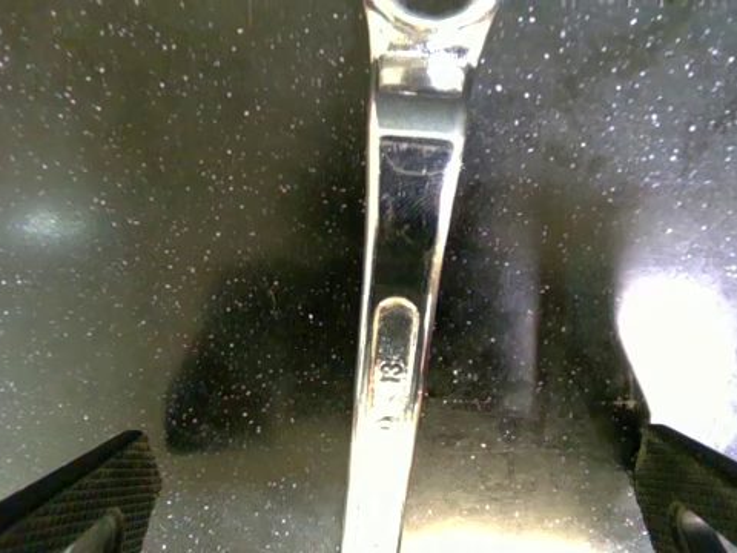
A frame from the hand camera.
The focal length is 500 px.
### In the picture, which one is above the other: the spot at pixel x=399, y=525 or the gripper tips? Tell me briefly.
The gripper tips appear above the spot at pixel x=399, y=525 in the picture.

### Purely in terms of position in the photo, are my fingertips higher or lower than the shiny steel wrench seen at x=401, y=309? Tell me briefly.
In the photo, the fingertips appear lower than the shiny steel wrench seen at x=401, y=309.

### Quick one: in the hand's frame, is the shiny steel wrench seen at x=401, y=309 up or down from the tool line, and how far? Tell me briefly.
A correction of 0.027 meters up.

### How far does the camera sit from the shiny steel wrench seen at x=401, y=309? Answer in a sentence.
The shiny steel wrench seen at x=401, y=309 sits about 0.095 meters away.

